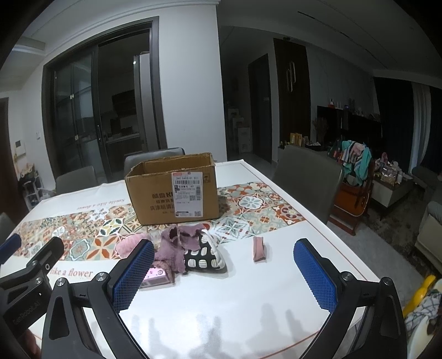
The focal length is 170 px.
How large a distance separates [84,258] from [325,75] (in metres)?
3.76

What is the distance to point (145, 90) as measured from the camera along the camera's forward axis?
1.40 m

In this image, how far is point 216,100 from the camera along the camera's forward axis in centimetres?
147.6

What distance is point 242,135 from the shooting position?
3612 mm

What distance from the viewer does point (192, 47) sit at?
3.863ft

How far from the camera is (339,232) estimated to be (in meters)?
1.29

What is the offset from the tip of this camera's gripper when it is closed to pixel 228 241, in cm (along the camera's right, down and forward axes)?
(1.1, 8.0, 25.0)

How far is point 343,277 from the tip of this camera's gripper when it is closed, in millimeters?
90

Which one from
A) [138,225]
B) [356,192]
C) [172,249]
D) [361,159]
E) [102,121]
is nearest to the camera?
[172,249]

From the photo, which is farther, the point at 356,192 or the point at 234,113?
the point at 234,113

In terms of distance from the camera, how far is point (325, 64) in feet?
6.97

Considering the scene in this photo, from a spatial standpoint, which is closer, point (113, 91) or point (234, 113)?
point (113, 91)

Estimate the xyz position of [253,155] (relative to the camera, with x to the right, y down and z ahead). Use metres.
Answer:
(0.669, -0.791, 3.711)

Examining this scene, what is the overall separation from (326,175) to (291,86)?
8.051ft

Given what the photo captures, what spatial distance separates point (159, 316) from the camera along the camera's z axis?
0.21 metres

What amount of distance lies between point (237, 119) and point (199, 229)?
3727mm

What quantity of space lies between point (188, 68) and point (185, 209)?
148.0 centimetres

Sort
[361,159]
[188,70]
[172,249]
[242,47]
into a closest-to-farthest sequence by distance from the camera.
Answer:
[172,249], [361,159], [188,70], [242,47]

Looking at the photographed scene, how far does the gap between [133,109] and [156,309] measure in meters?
3.82

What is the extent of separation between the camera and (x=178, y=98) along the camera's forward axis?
1.39 meters

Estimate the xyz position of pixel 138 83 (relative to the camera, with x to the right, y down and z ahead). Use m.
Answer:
(-0.917, -1.150, 1.401)

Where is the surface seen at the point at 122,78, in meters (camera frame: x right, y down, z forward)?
(-2.137, -2.354, 2.547)

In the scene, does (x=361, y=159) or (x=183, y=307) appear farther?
(x=361, y=159)

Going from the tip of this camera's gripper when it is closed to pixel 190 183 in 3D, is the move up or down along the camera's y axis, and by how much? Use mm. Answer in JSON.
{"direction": "up", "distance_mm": 53}

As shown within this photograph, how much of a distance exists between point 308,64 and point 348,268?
321.8 cm

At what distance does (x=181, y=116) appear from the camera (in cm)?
146.6

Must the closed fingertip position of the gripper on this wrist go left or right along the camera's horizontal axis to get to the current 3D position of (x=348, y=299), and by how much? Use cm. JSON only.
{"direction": "right", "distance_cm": 5.1}
